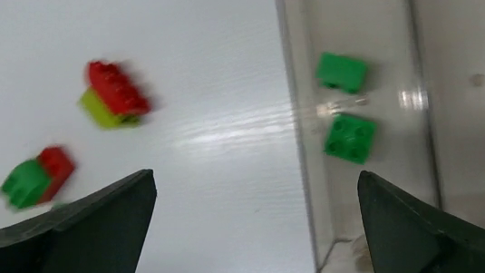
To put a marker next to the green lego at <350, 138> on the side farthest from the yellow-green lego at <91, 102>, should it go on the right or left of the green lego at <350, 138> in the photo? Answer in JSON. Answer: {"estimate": "right"}
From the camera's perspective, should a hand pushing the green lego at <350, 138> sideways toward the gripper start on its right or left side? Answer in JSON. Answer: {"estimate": "right"}
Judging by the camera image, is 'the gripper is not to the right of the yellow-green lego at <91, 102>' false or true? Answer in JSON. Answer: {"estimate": "false"}
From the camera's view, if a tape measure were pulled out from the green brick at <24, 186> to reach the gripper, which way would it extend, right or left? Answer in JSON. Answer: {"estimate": "right"}
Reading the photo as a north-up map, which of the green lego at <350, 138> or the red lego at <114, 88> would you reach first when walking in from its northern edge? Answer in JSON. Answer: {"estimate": "the red lego"}
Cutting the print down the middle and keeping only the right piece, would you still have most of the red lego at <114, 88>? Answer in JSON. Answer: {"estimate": "no"}
